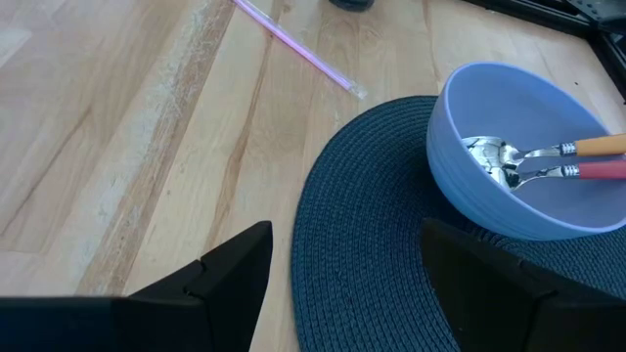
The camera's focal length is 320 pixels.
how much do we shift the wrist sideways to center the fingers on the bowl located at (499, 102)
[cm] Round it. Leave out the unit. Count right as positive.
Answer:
15
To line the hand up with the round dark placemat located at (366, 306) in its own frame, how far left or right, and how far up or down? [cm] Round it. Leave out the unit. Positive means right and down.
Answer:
2, 10
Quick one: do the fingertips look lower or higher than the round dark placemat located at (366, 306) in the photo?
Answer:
higher
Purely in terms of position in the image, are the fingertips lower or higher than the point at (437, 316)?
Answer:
higher
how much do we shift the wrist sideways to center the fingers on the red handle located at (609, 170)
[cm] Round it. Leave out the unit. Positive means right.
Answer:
20
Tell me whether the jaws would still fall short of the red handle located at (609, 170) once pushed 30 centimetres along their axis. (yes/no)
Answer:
no
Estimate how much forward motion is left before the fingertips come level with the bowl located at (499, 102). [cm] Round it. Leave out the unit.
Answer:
19
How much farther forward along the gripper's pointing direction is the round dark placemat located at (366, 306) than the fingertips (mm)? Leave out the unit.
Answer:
68
